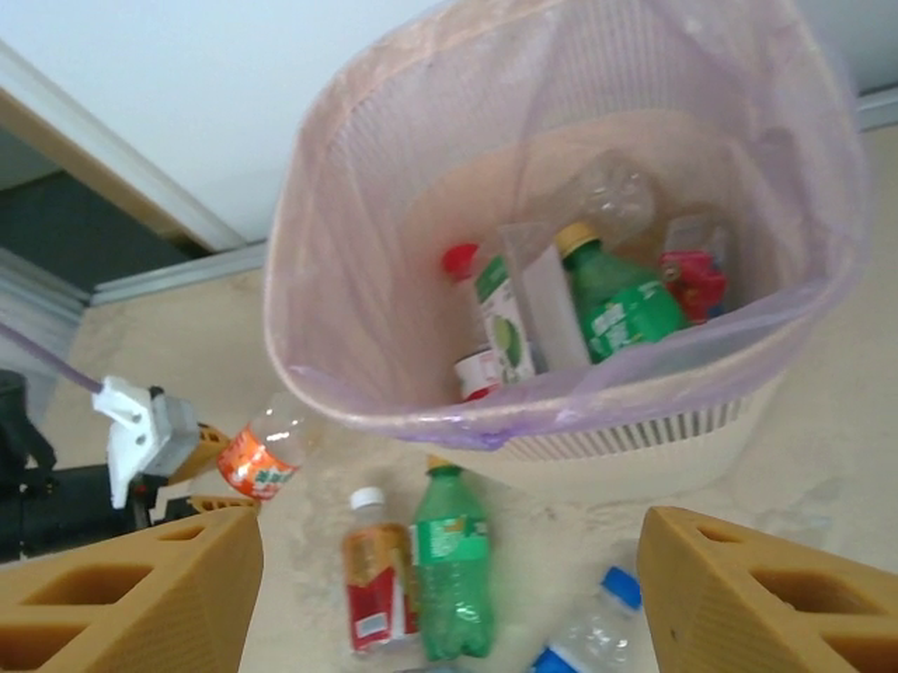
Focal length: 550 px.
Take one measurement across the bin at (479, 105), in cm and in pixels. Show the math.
Actual span ≈ 24.5 cm
Edge pixels: (270, 250), (865, 250)
Span in the image = 865 - 270 = 595 px
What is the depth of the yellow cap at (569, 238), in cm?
36.2
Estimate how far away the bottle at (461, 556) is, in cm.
42.5
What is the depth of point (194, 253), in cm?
90.7
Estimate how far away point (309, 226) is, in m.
0.304
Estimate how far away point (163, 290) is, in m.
0.823
